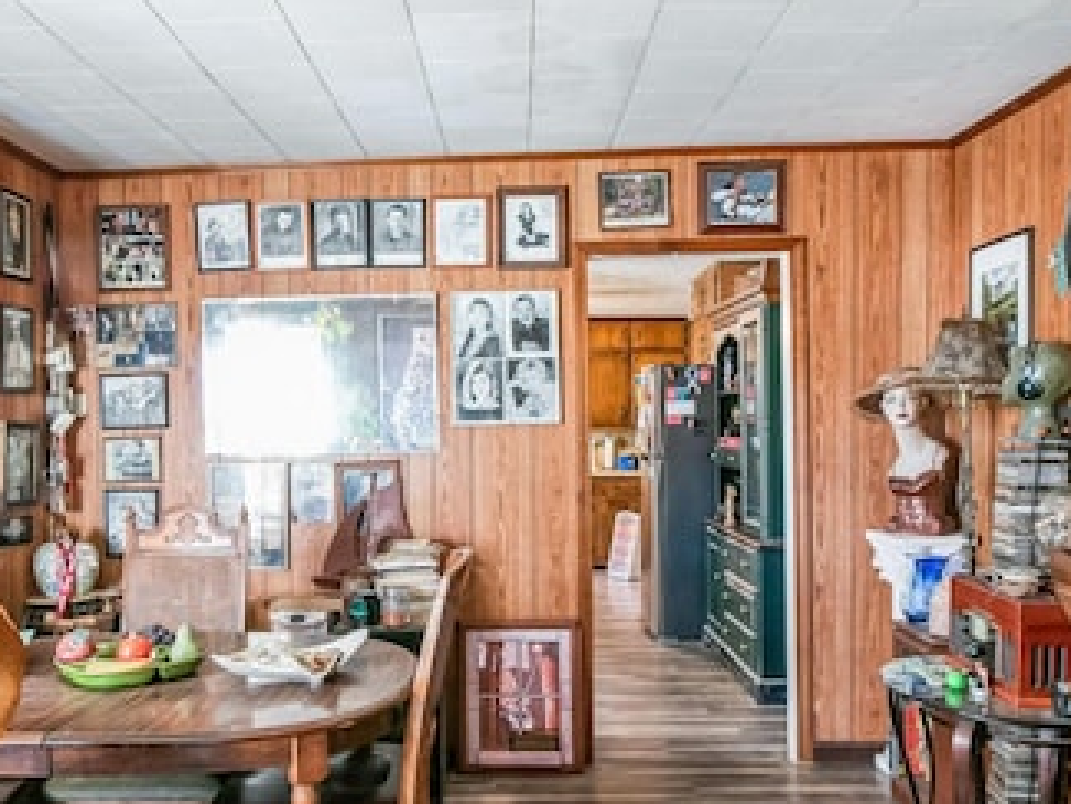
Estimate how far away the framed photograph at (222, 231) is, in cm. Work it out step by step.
Opposite edges: (222, 201), (222, 271)
Physical size ≈ 30.7 cm
Size in the image = 271 − 201 = 70 px
Focal length ≈ 980 px
Depth = focal length × physical size ÷ size in the image = 980 × 30.7 ÷ 70 = 429.8 cm
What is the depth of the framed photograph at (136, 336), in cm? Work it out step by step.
Opposite edges: (94, 336), (177, 336)
Physical size ≈ 36.8 cm
Size in the image = 177 − 94 = 83 px
Depth = focal length × physical size ÷ size in the image = 980 × 36.8 ÷ 83 = 434.5 cm
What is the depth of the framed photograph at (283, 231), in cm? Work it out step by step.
Opposite edges: (283, 201), (283, 270)
Physical size ≈ 30.0 cm
Size in the image = 270 − 201 = 69 px
Depth = focal length × physical size ÷ size in the image = 980 × 30.0 ÷ 69 = 426.1 cm
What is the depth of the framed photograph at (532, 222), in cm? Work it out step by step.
Opposite edges: (532, 186), (532, 268)
Physical size ≈ 35.0 cm
Size in the image = 268 − 186 = 82 px
Depth = focal length × physical size ÷ size in the image = 980 × 35.0 ÷ 82 = 418.3 cm
